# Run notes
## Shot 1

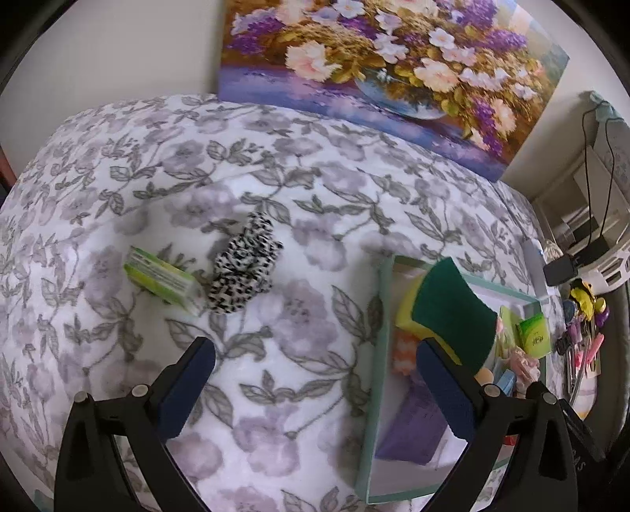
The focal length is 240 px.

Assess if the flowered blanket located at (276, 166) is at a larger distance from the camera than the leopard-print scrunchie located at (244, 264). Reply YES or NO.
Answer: YES
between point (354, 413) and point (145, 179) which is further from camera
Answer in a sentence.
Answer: It's point (145, 179).
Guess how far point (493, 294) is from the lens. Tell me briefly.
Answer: Depth: 254 millimeters.
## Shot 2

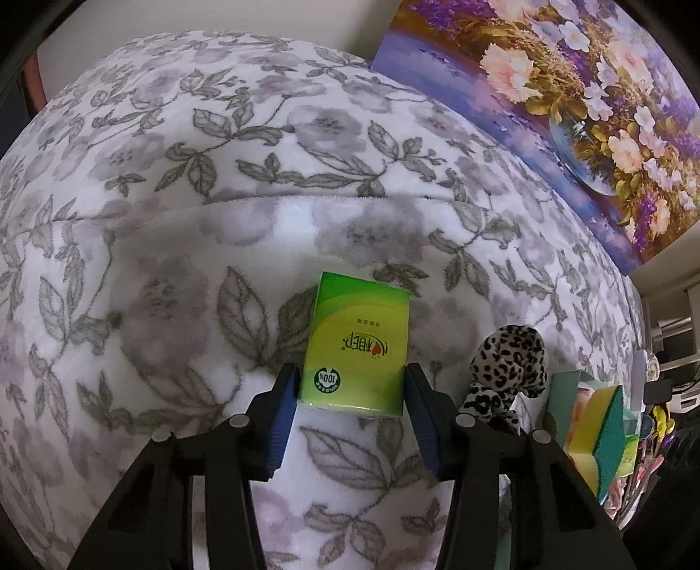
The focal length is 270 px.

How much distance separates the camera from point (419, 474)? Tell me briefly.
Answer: 132 millimeters.
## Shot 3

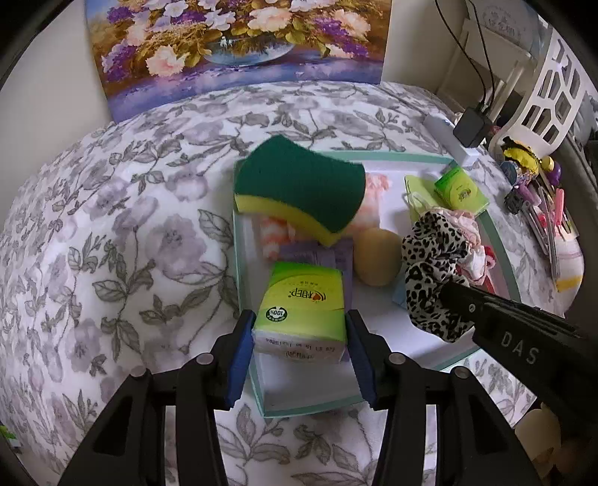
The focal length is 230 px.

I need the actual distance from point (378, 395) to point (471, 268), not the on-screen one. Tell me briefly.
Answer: Best guess: 160 millimeters.
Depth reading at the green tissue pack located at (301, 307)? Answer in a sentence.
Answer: It's about 116 millimeters away.
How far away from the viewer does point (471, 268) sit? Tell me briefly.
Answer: Approximately 157 millimeters.
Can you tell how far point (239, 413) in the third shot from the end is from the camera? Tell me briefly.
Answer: 164 millimeters or so.
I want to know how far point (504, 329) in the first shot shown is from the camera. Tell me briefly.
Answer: 244 millimeters, roughly.
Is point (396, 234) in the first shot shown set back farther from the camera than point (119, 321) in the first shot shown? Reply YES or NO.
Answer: YES
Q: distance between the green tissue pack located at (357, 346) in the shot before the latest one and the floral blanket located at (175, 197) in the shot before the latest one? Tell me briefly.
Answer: Estimated: 145 millimeters.
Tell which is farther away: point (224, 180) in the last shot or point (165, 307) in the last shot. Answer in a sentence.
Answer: The farther one is point (224, 180) in the last shot.
